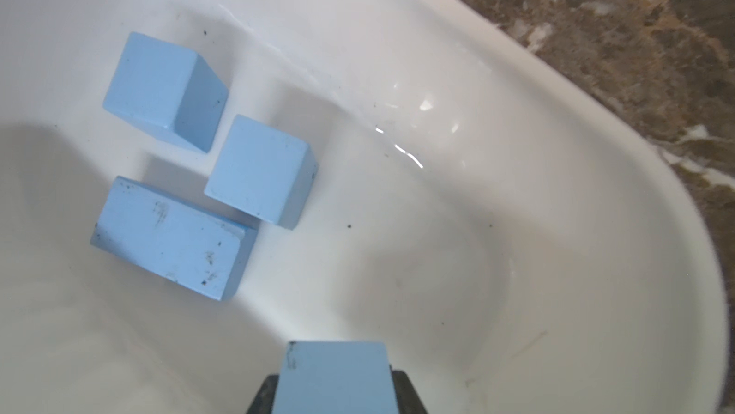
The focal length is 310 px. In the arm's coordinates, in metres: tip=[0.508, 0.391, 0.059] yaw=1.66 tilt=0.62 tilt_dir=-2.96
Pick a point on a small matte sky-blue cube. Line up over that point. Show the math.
Small matte sky-blue cube: at (333, 408)
Going straight down, the gripper lands at: (336, 390)
Gap right in the image ≈ 0.001 m
Gap up in the image ≈ 0.005 m (measured parallel to the ground, though from here the point appears below the landing spot)
Image right, in the arm's axes = (cos(yaw), sin(yaw)) = (cos(1.66), sin(1.66)) = (-0.089, 0.996)
Image up, in the arm's axes = (-sin(yaw), cos(yaw)) = (-0.996, -0.089)
Move = gap right × image right + gap up × image up = 0.001 × (-0.089, 0.996) + 0.005 × (-0.996, -0.089) = (-0.005, 0.001) m
Target = tip + move = (0.508, 0.391) + (-0.005, 0.001) = (0.503, 0.392) m
Distance to move = √((-0.005)² + 0.001²) = 0.005 m
Lined up to begin with (within 0.02 m)? 0.005 < 0.02, so yes
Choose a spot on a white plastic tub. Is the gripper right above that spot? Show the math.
White plastic tub: at (565, 168)
Going straight down, the gripper lands at: (336, 390)
Gap right in the image ≈ 0.062 m
Gap up in the image ≈ 0.060 m
Image right, in the arm's axes = (cos(yaw), sin(yaw)) = (cos(1.66), sin(1.66)) = (-0.089, 0.996)
Image up, in the arm's axes = (-sin(yaw), cos(yaw)) = (-0.996, -0.089)
Move = gap right × image right + gap up × image up = 0.062 × (-0.089, 0.996) + 0.060 × (-0.996, -0.089) = (-0.065, 0.056) m
Target = tip + move = (0.508, 0.391) + (-0.065, 0.056) = (0.443, 0.447) m
Distance to move = √((-0.065)² + 0.056²) = 0.086 m
Lined up (within 0.02 m)? 0.086 ≥ 0.02, so no
